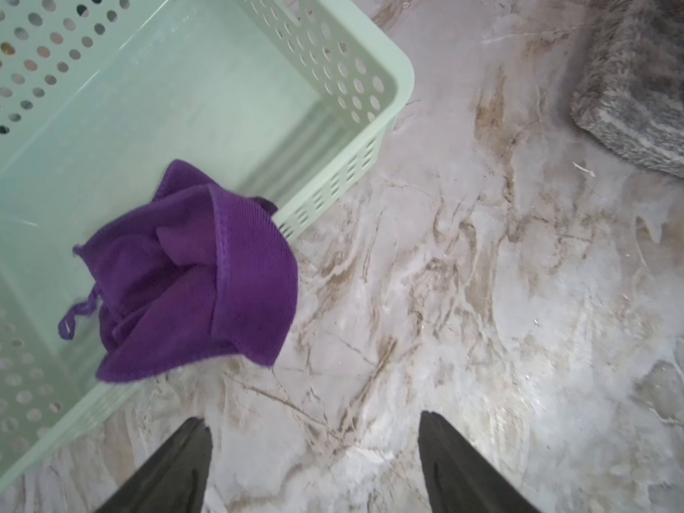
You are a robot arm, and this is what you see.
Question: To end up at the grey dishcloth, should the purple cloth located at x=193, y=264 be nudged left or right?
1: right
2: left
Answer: 1: right

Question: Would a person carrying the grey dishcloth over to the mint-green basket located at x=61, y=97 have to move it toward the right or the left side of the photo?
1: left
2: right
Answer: 1: left

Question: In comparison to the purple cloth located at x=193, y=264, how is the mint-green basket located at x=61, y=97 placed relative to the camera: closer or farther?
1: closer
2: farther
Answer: 2: farther

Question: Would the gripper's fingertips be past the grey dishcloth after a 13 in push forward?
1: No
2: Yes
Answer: 2: Yes

